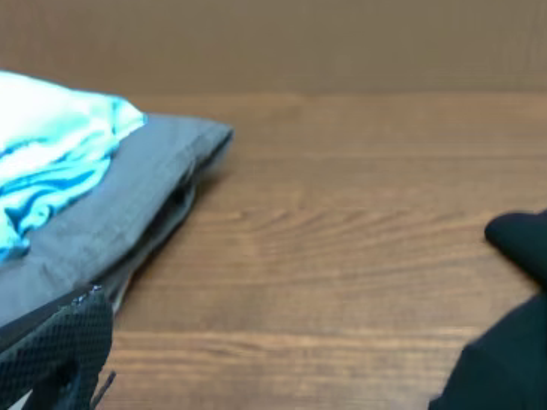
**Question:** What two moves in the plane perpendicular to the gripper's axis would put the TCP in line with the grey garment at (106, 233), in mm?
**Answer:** 145 left / 106 down

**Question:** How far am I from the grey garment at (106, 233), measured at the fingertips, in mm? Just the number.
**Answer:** 246

